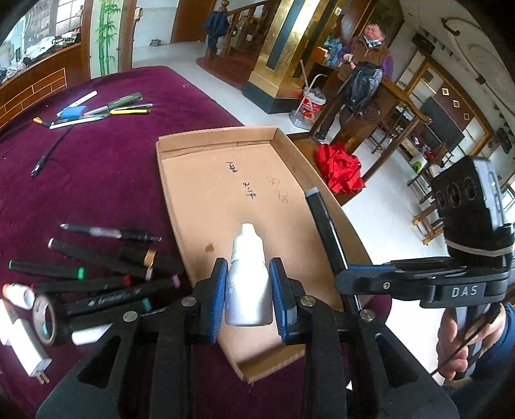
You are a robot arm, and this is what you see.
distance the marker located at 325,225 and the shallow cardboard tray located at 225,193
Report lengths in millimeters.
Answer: Approx. 155 mm.
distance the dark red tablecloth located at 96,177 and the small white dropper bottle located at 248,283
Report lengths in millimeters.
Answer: Approx. 271 mm.
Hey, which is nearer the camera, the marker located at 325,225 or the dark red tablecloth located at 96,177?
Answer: The marker.
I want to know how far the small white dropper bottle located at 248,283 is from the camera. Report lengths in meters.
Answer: Approx. 0.098 m.
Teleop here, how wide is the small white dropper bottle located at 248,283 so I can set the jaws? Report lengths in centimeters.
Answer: Approx. 2.3 cm.
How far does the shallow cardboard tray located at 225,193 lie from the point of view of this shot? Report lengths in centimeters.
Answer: Approx. 26.5 cm.
